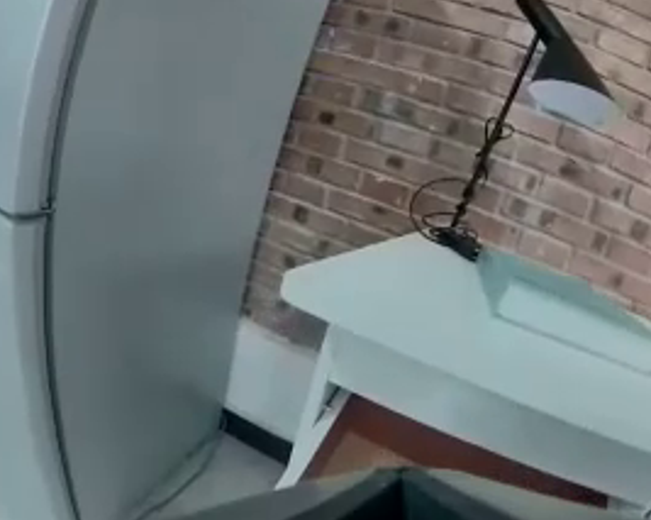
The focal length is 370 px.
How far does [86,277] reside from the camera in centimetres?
47.3

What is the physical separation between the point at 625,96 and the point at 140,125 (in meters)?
0.863

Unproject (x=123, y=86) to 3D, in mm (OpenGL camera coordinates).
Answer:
(-252, 213, -423)

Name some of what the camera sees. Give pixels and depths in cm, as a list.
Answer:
- tall grey cabinet (98, 111): 40.7 cm
- black lamp (552, 74): 45.1 cm

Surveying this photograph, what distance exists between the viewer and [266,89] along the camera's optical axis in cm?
67.7

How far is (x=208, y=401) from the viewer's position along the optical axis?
2.980ft

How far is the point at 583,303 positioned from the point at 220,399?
0.927 metres

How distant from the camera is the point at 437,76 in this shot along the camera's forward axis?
720 mm

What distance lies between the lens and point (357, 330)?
8.36 inches

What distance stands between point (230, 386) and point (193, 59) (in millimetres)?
828

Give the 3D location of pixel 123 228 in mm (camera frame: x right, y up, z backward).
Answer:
(-287, 48, -508)

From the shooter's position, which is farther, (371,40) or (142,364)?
(371,40)

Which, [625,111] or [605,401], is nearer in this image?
[605,401]

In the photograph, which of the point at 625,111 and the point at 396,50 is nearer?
the point at 625,111

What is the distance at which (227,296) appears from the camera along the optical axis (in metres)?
0.836

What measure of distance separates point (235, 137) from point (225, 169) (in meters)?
0.059

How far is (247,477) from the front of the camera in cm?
91.7

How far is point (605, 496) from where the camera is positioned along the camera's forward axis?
242 mm
